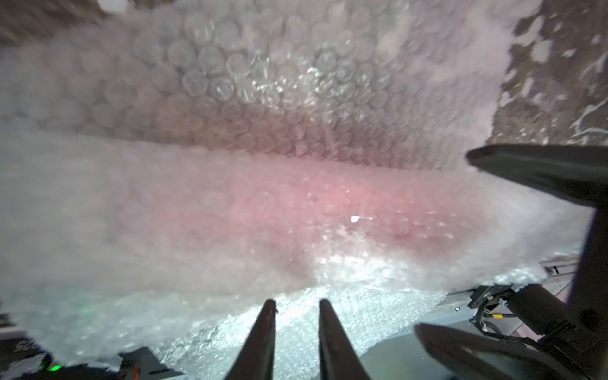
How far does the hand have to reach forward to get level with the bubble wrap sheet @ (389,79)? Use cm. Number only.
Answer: 7.7
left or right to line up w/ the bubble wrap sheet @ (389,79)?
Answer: right
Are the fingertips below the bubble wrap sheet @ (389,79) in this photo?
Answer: yes
